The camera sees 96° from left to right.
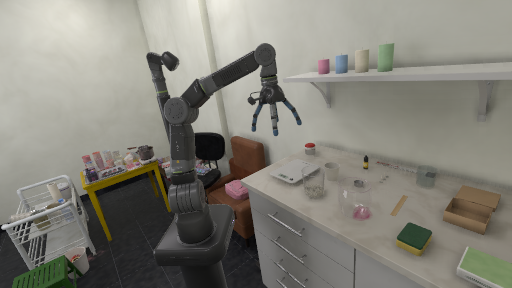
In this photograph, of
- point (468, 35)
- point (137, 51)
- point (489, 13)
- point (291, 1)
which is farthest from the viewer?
point (137, 51)

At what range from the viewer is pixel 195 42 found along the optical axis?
7.186 ft

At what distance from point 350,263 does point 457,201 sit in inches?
16.82

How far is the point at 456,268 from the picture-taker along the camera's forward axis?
60.8 cm

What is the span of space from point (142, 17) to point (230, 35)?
1.924m

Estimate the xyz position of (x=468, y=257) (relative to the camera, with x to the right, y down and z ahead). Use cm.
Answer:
(54.9, 29.3, 60.1)

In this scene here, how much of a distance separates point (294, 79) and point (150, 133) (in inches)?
113.33

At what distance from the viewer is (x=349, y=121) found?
1.295m

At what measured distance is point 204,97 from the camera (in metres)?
0.823

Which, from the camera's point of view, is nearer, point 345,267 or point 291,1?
point 345,267

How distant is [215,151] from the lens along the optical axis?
2312 mm

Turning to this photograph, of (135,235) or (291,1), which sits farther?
(135,235)

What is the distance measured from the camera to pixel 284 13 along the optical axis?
4.606 ft

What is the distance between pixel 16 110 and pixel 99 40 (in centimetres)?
118.6

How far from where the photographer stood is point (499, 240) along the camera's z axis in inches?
26.40

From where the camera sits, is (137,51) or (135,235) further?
(137,51)

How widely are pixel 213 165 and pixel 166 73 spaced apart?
139.7 centimetres

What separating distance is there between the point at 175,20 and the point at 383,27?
6.767 feet

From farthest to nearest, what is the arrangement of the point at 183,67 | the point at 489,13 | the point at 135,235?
the point at 183,67 → the point at 135,235 → the point at 489,13

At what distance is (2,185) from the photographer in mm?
2577

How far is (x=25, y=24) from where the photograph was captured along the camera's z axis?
2.454 metres

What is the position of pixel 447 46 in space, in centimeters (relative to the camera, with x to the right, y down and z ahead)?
(72.6, -36.9, 88.0)

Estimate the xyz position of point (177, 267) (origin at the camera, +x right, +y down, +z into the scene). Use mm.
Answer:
(-628, 989, 1860)
